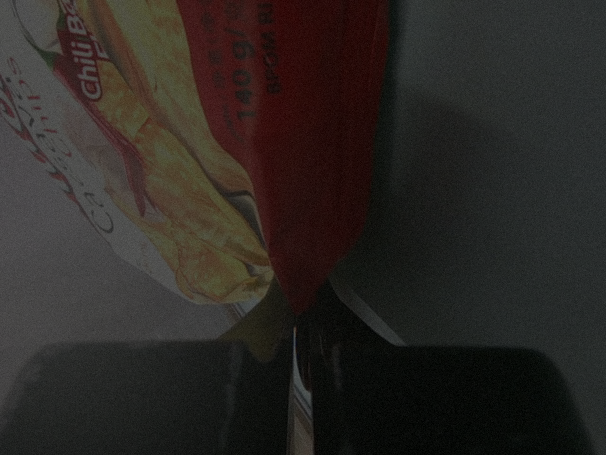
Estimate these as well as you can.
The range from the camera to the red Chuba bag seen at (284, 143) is 0.076 metres.
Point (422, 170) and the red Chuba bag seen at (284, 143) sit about 0.036 metres from each other.
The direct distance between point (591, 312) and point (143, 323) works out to 0.547 metres.
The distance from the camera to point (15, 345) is 0.429 metres.
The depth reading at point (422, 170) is 0.090 metres.
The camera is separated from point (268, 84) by 0.069 metres.
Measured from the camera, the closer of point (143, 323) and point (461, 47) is point (461, 47).
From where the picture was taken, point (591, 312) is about 0.072 metres away.
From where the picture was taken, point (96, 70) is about 0.116 metres away.
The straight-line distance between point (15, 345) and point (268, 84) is 0.518 metres.
